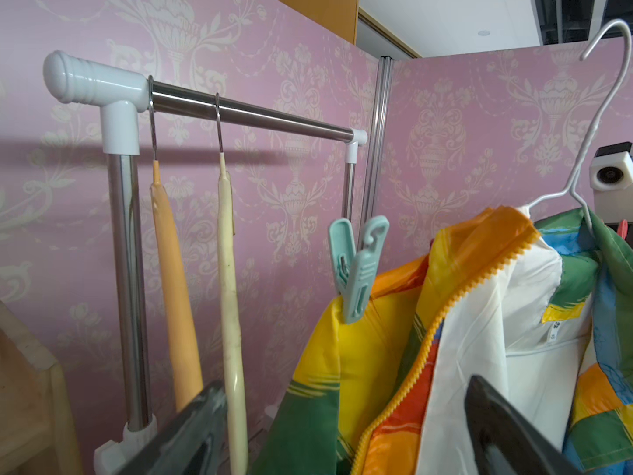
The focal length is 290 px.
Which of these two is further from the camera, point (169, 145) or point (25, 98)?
point (169, 145)

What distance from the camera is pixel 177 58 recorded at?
491 millimetres

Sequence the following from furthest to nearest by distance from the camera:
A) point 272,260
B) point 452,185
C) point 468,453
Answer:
point 452,185 > point 272,260 > point 468,453

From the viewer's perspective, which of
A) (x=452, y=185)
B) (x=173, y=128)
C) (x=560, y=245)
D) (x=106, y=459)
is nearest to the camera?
(x=560, y=245)

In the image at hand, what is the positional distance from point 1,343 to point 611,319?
596mm

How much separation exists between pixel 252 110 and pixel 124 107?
12.7 centimetres

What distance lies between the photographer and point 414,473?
0.680 ft

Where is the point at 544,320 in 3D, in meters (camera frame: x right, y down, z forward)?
(0.226, 0.076, 0.270)

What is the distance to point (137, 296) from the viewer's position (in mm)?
270

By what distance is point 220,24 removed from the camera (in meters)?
0.526

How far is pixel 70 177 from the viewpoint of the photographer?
0.435 meters

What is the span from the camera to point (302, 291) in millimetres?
849

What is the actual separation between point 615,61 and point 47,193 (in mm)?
1036

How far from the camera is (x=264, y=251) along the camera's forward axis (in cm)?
71.7

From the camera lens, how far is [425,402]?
0.688ft

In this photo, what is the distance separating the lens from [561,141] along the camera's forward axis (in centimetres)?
62.8

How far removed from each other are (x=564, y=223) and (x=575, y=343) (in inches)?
5.42

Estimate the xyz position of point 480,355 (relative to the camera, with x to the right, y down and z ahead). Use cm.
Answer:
(11.9, 7.9, 20.4)

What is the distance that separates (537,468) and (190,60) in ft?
1.991

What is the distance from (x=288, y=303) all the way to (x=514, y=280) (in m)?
0.640

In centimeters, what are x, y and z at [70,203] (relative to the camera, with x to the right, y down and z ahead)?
(-33.3, -4.5, 44.1)

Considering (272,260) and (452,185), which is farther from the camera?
(452,185)
